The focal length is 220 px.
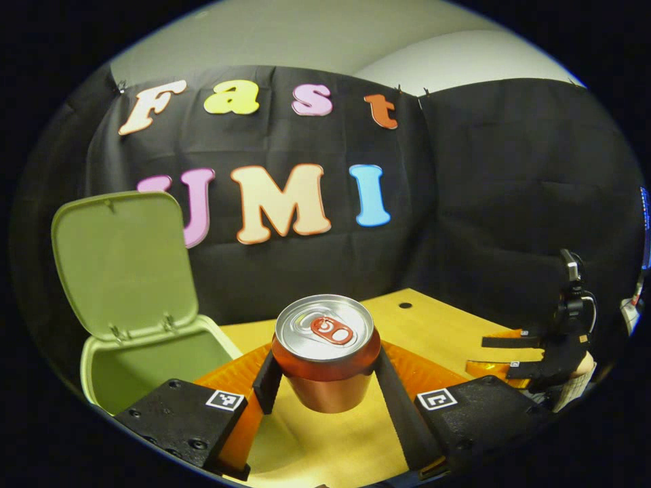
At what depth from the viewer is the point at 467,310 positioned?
2.552 feet

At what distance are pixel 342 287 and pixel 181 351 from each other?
66.8 centimetres

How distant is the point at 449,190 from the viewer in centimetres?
83.2

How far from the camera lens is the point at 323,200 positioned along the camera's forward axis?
0.78 meters

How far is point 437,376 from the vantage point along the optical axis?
0.07 meters

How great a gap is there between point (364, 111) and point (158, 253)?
3.325 ft

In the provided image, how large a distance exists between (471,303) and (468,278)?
13.4 cm

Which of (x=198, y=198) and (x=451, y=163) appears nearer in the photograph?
(x=198, y=198)

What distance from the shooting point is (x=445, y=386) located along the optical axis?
2.54 inches

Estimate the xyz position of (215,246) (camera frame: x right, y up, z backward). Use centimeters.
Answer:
(-36.7, -0.8, -65.2)

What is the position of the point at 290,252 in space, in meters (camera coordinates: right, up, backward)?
(-0.124, -0.034, -0.749)

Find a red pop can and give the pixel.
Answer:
(326, 352)

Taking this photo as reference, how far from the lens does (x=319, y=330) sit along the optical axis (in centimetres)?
9.6

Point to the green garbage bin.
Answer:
[158,359]

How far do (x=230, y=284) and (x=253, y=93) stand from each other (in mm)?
878

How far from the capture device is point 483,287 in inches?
28.22

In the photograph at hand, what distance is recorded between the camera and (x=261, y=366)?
0.310 feet

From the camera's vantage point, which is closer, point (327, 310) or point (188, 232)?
point (327, 310)
